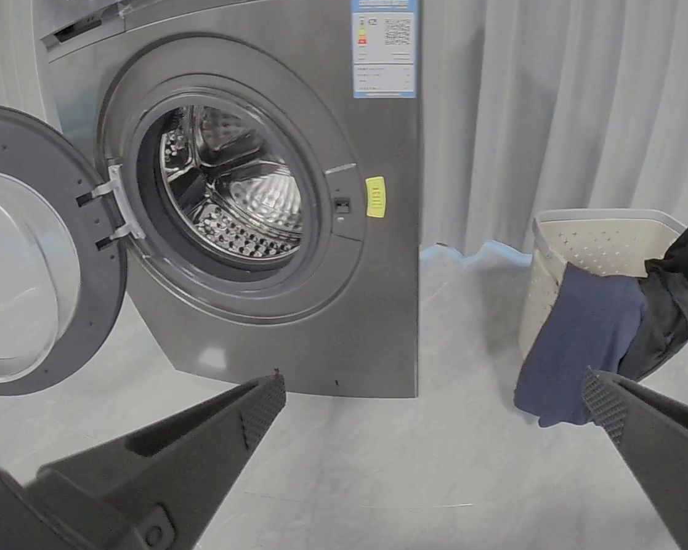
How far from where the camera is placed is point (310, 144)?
376mm

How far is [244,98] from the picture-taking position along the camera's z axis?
1.175 ft

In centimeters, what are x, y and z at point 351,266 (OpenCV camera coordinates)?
(1.0, -1.1, 47.4)

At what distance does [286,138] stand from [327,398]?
566mm

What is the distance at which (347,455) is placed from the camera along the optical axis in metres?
0.62

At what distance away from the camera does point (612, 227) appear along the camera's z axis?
55.4 centimetres

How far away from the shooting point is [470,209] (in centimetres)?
93.5

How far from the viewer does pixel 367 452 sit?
61.5 centimetres

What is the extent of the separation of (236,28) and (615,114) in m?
0.98

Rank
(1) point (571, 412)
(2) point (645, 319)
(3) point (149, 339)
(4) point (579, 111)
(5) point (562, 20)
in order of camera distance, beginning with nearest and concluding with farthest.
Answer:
1. (2) point (645, 319)
2. (1) point (571, 412)
3. (5) point (562, 20)
4. (4) point (579, 111)
5. (3) point (149, 339)

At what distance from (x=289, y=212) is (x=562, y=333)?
0.64 meters

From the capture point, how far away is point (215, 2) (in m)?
0.28

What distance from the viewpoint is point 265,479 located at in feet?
1.96

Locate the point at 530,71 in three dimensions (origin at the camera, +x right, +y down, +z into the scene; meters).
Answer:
(0.508, -0.574, 0.676)

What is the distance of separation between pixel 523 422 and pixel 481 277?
506 millimetres

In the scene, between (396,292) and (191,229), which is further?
(191,229)

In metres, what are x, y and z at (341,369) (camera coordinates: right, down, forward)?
(-0.009, 0.185, 0.634)

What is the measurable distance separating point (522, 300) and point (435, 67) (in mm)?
739

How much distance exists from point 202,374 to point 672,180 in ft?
5.16

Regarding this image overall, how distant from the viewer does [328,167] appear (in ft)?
1.28

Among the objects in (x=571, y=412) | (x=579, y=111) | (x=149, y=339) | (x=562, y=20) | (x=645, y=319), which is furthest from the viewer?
(x=149, y=339)

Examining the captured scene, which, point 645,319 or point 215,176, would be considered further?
point 215,176

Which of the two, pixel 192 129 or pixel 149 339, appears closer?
pixel 192 129
